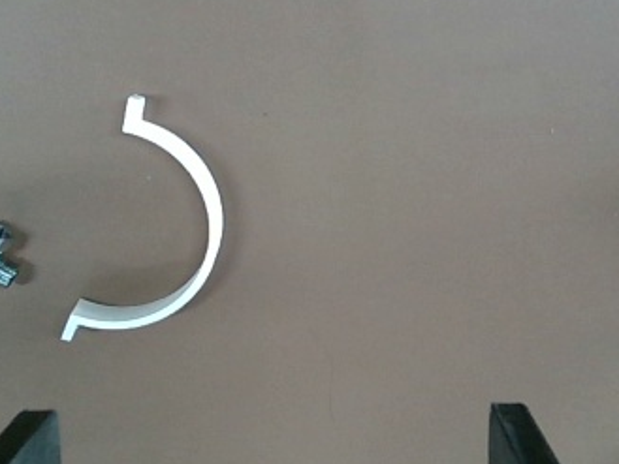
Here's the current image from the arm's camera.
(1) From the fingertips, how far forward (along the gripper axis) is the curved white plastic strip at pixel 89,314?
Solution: 37.9 centimetres
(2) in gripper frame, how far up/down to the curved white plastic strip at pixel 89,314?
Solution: 9.7 centimetres down
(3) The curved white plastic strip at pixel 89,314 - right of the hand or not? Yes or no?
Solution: no
